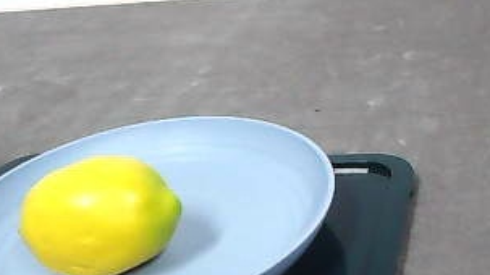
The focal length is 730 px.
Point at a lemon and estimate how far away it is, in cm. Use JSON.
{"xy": [99, 215], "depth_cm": 33.1}
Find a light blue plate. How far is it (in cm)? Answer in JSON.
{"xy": [254, 186], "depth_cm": 40.6}
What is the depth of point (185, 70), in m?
0.61
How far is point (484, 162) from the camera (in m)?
0.42
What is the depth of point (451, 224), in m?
0.37
